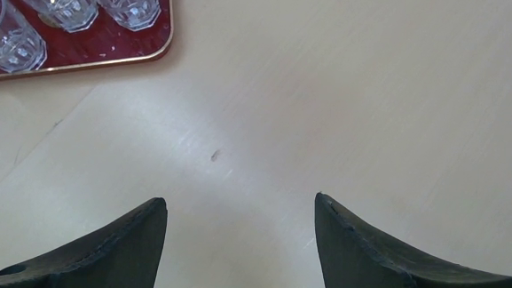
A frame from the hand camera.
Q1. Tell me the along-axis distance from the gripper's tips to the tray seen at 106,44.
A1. 226 millimetres.

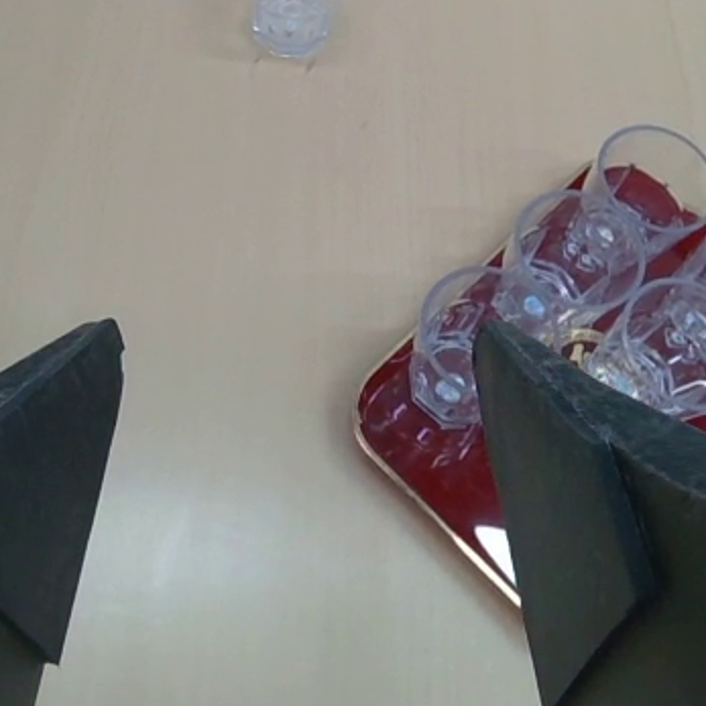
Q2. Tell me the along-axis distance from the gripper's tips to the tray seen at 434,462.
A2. 81 millimetres.

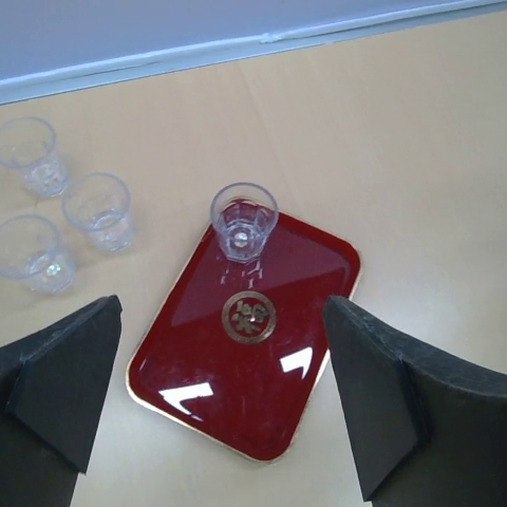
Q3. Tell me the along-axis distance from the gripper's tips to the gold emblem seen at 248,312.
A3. 142 millimetres.

